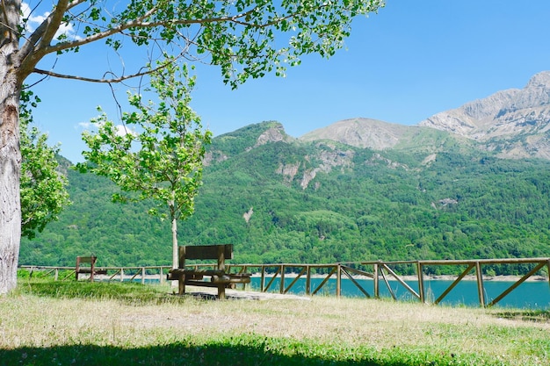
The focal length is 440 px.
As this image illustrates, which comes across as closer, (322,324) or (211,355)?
(211,355)

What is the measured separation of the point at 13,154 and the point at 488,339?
9.17 metres

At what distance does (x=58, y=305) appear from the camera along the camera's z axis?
822cm

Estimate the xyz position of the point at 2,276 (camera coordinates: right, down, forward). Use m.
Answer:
(-5.33, 1.84, 8.52)

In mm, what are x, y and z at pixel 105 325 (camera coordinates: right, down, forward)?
(-2433, 2047, 6270)

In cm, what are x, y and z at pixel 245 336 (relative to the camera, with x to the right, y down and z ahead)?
(-39, 203, 577)

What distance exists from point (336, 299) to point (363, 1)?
849 centimetres

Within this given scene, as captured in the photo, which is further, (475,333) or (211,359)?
(475,333)

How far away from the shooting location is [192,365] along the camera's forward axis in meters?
4.16

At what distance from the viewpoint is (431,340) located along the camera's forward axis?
6.04 meters

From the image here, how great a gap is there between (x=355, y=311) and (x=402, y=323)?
2.32 m

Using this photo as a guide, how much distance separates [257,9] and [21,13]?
17.9ft

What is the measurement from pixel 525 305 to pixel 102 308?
36.3ft

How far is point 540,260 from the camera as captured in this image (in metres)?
10.2

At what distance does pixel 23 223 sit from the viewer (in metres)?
25.7

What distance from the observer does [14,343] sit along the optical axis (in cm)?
486

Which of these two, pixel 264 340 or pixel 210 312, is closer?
pixel 264 340

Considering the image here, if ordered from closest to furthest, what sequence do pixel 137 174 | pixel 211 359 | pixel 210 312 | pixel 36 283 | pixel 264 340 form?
pixel 211 359 → pixel 264 340 → pixel 210 312 → pixel 36 283 → pixel 137 174

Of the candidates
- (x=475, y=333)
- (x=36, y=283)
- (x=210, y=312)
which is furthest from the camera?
(x=36, y=283)

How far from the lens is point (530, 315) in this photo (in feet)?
32.0

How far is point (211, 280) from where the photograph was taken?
11.6m

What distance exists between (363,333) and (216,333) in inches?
84.5

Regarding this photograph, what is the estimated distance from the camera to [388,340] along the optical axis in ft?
19.6
